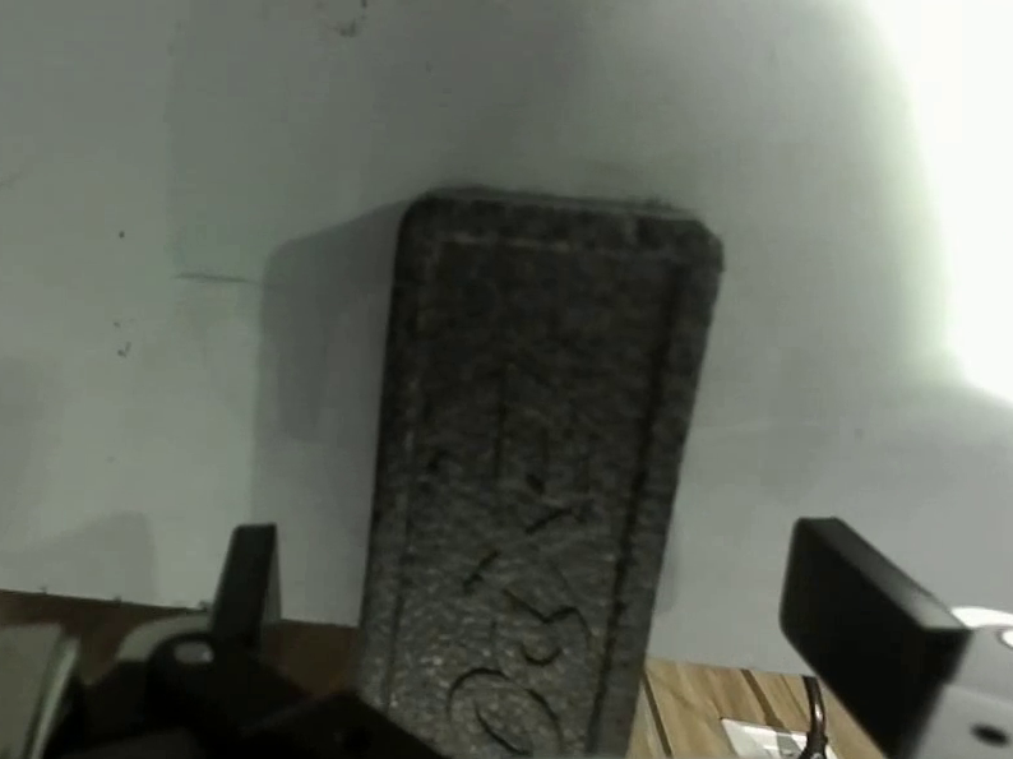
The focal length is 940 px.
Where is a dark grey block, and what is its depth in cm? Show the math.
Pixel: (554, 291)
Edge pixels: (377, 466), (671, 498)
Size in the image = √((671 − 377)² + (498 − 466)²) = 296 px
Actual size ≈ 5.2 cm
Depth = focal length × actual size ÷ size in the image = 940 × 5.2 ÷ 296 = 16.5 cm
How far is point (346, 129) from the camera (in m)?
0.174
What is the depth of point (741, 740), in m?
0.758
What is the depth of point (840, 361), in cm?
16.9
